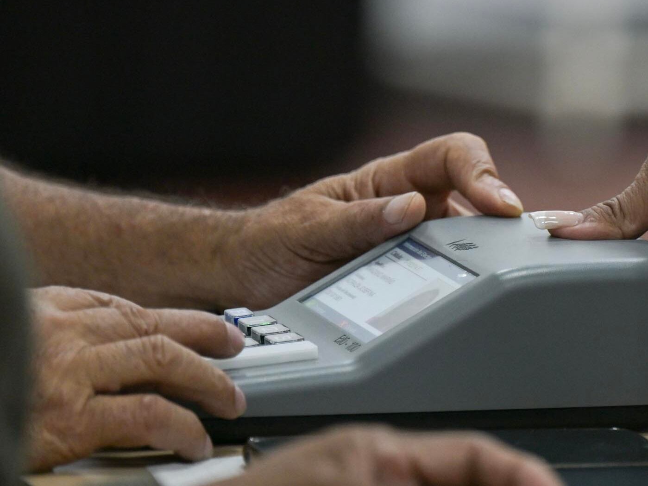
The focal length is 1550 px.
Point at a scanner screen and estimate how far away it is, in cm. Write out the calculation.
Location: (388, 290)
Endpoints: (320, 313), (462, 267)
Span in the image = √((462 - 320)² + (313 - 267)²) = 149 px
Physical span ≈ 7.7 cm
Depth = focal length · physical span / span in the image = 1550 · 7.7 / 149 = 80.1 cm
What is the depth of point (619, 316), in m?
0.750
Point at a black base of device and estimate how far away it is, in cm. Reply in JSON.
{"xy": [455, 419], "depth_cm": 74.1}
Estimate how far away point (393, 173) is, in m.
1.004
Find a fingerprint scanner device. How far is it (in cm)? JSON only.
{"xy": [470, 337], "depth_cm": 73.8}
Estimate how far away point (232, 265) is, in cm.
95.8
